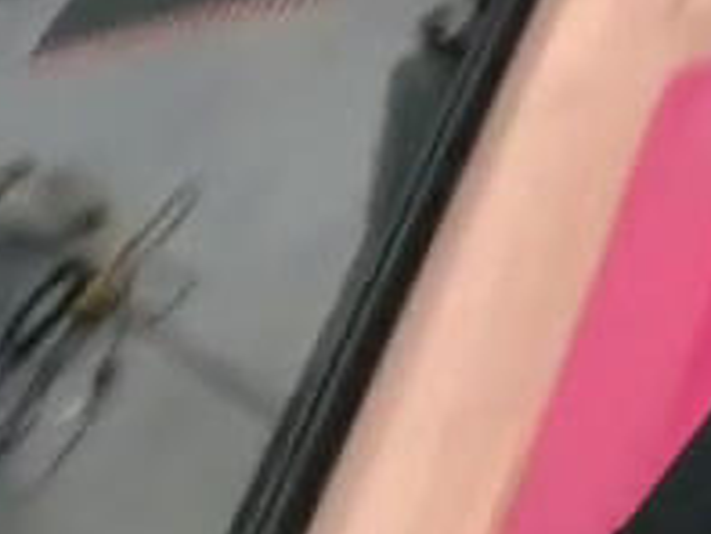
Query: Determine whether the spot at (x=384, y=41) is located at a distance greater than 4 feet from the camera.
[A] No
[B] Yes
Result: B
Query: The spot at (x=99, y=456) closer than the spot at (x=525, y=120)?
[A] No
[B] Yes
Result: A
Query: Of the spot at (x=525, y=232) and the spot at (x=164, y=308), which has the smaller depth?
[A] the spot at (x=525, y=232)
[B] the spot at (x=164, y=308)
Result: A
Query: Which is the more faraway one, the spot at (x=153, y=434) or the spot at (x=615, y=41)?
[A] the spot at (x=153, y=434)
[B] the spot at (x=615, y=41)
Result: A
Query: Any idea how far the spot at (x=99, y=456) is from the spot at (x=615, y=41)?
[A] 6.3 feet
[B] 12.9 feet
[C] 26.2 feet
Result: A
Query: How far is the spot at (x=525, y=120) located from the spot at (x=153, y=434)?
[A] 5.8 feet
[B] 9.9 feet
[C] 3.4 feet
[D] 2.0 feet
Result: A
